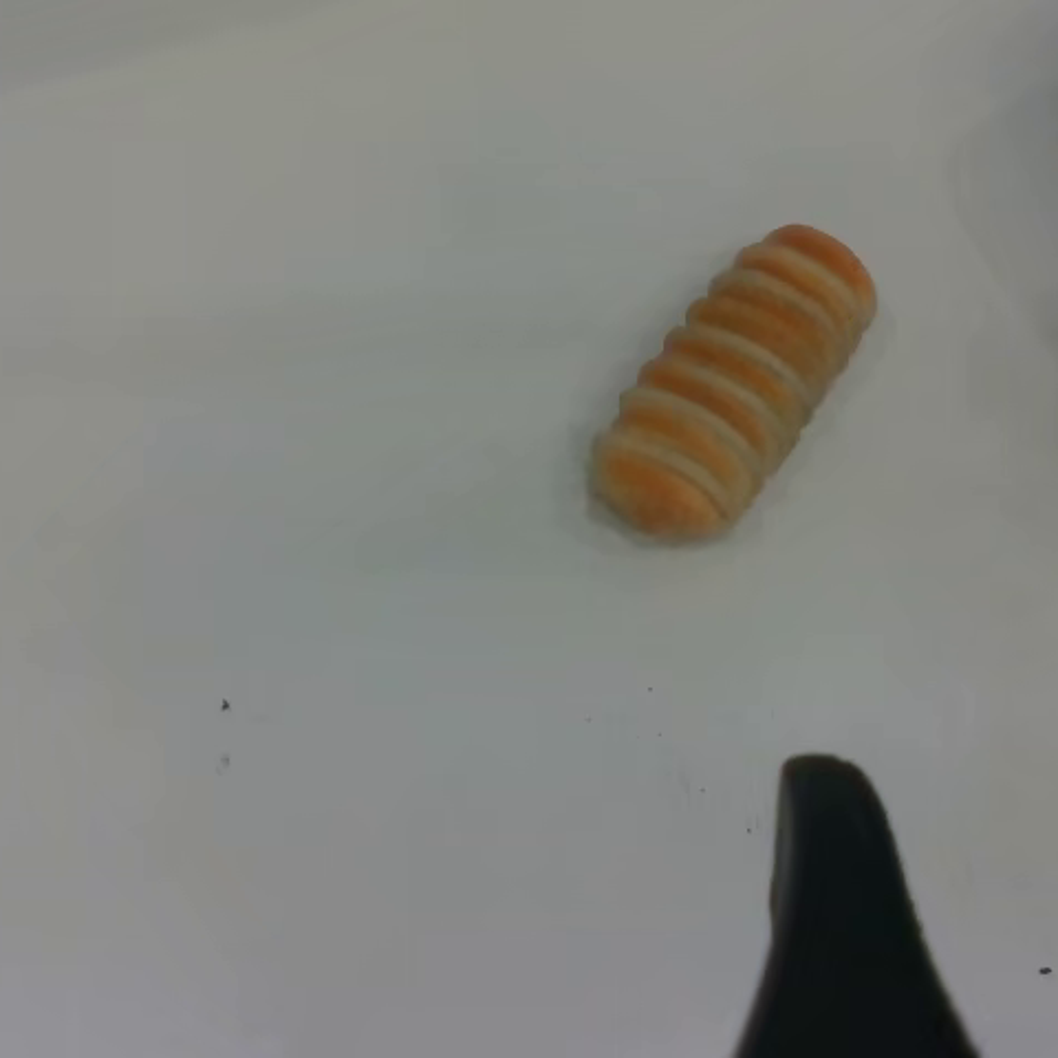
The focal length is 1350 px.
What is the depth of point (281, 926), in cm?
46.1
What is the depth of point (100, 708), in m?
0.492
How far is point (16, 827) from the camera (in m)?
0.473
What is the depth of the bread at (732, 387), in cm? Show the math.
Real size ≈ 14.3 cm
Opposite edges: (631, 522), (841, 242)
Apparent size = √((841 − 631)² + (522 − 242)²) = 350 px
Depth = focal length × real size / apparent size = 1350 × 14.3 / 350 = 55.2 cm
